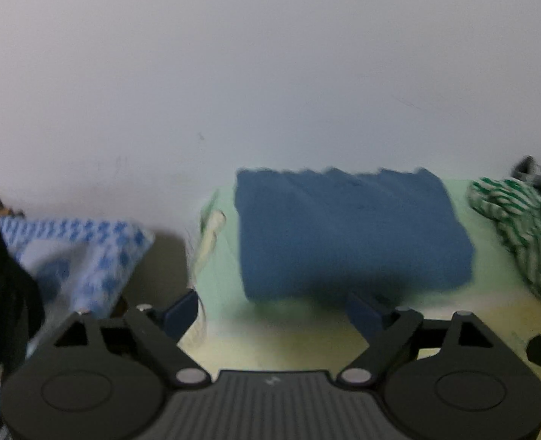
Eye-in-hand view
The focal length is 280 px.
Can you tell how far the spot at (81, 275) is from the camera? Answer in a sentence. That's 30.4 centimeters.
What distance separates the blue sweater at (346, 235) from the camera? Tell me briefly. Roughly 24.5 centimeters.
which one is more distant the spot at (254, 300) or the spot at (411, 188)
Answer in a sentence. The spot at (411, 188) lies farther out.
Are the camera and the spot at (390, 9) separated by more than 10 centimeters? Yes.
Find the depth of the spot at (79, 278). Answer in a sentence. That's 30.0 centimeters.
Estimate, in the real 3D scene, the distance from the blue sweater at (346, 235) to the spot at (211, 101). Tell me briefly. Around 24.3 centimeters.
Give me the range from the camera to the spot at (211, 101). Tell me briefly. Estimated at 34.2 centimeters.
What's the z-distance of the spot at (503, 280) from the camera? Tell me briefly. Roughly 26.0 centimeters from the viewpoint.
